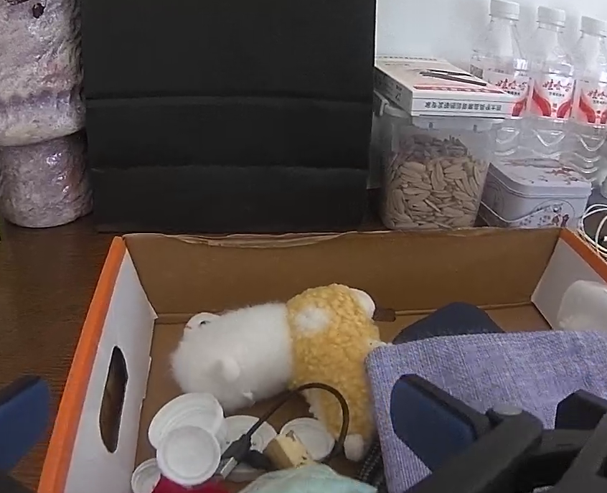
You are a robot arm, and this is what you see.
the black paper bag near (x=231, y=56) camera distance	43.3 centimeters
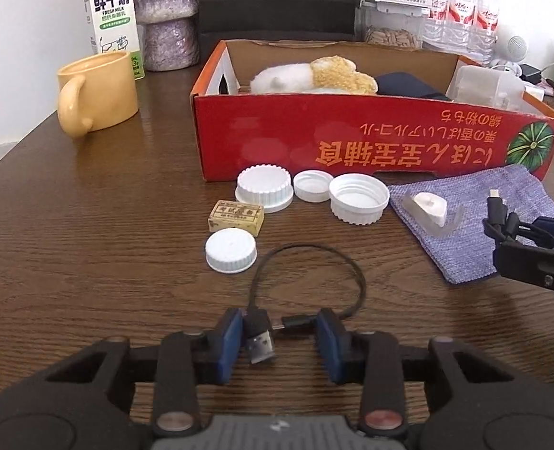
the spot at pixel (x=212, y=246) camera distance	20.2 centimeters
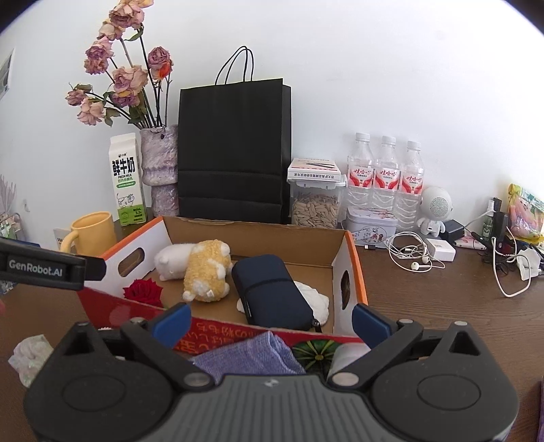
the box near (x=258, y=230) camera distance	40.7 centimeters
